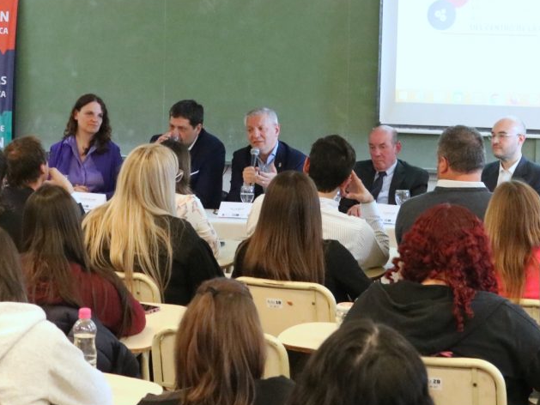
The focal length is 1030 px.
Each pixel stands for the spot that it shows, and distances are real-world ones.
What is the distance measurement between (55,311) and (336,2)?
15.5 feet

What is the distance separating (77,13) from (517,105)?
3338 millimetres

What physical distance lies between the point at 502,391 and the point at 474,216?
0.51 metres

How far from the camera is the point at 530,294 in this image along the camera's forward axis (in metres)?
3.60

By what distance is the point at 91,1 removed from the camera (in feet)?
25.6

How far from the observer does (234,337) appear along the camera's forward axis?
2.12 metres

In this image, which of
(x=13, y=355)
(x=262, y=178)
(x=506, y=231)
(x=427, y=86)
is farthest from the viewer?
(x=427, y=86)

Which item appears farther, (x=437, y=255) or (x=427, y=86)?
(x=427, y=86)

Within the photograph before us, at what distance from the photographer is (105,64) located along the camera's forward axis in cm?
785

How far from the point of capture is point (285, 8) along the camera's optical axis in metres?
7.47

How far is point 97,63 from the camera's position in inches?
310

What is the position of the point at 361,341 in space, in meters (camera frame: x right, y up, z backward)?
(0.14, -0.21, -1.60)

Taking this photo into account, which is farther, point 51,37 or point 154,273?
point 51,37

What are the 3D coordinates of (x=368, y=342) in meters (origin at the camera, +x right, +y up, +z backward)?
(0.15, -0.21, -1.59)

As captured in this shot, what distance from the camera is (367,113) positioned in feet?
24.4

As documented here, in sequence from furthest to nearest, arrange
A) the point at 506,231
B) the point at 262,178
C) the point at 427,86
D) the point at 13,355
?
the point at 427,86 > the point at 262,178 > the point at 506,231 > the point at 13,355

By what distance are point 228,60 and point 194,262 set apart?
369 cm

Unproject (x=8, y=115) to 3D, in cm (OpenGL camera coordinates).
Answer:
(-202, 67, -795)

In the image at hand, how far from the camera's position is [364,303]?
2.90 meters

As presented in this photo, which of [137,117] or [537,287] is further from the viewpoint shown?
[137,117]

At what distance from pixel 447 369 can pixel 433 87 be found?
4748mm

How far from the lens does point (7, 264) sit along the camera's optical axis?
264cm

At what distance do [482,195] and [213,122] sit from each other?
342 centimetres
